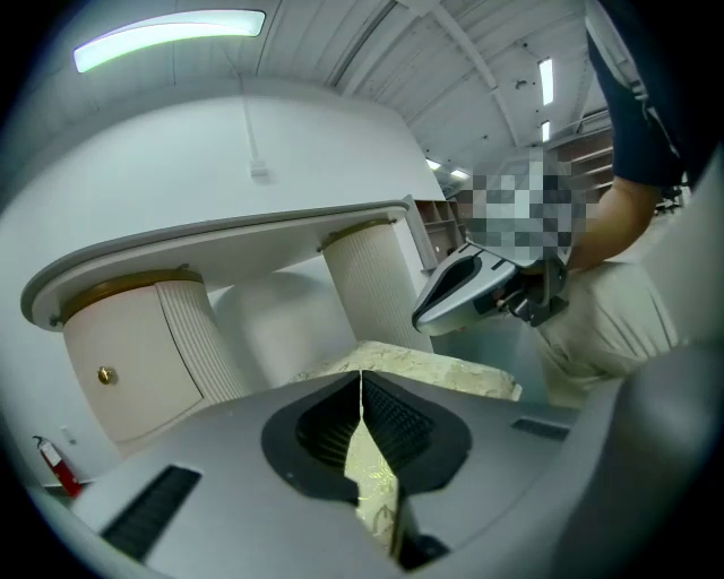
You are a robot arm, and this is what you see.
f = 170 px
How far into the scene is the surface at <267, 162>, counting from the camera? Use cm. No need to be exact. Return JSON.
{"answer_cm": 76}
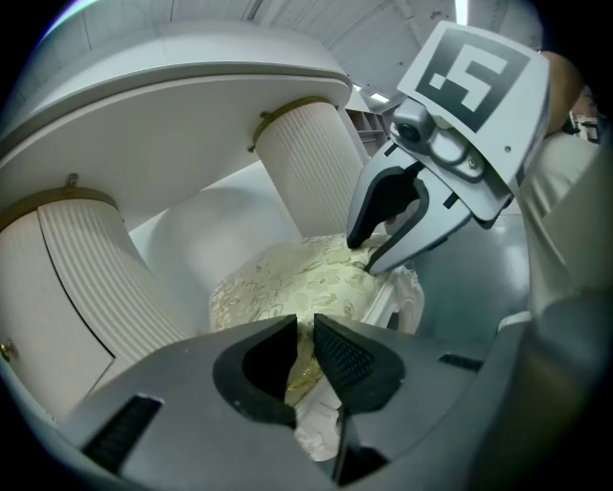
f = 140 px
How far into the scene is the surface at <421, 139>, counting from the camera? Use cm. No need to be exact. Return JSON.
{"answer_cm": 7}
